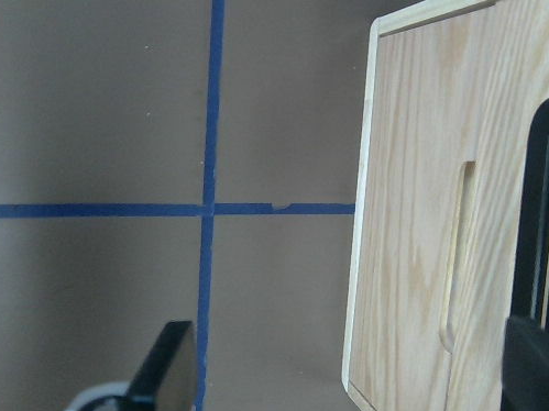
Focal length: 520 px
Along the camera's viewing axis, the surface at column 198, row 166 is 418 mm out.
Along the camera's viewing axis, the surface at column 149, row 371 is 118 mm out.
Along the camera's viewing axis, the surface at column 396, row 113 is 396 mm out.
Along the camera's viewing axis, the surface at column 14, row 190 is 385 mm out.
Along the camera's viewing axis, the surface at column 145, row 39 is 392 mm out.
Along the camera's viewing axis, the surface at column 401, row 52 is 390 mm out.
